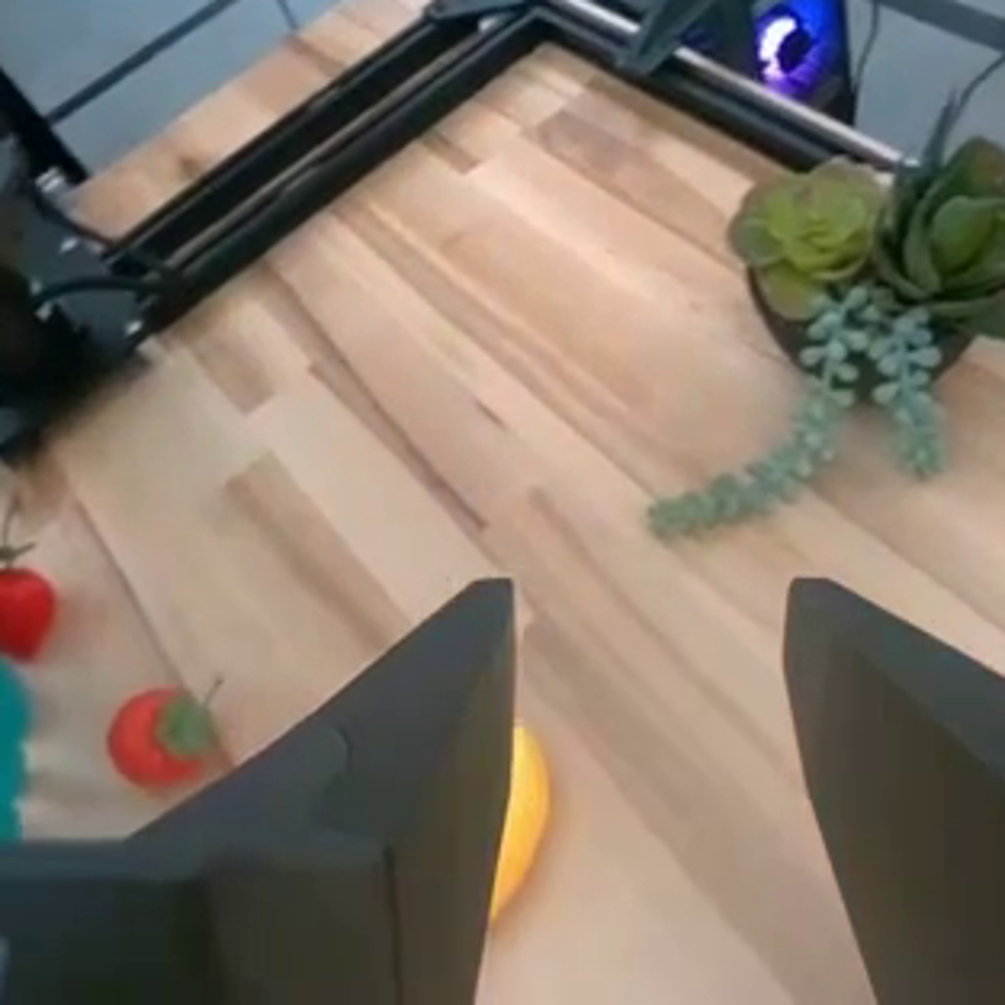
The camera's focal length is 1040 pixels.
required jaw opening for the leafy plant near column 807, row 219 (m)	0.061
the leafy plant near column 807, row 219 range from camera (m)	0.414
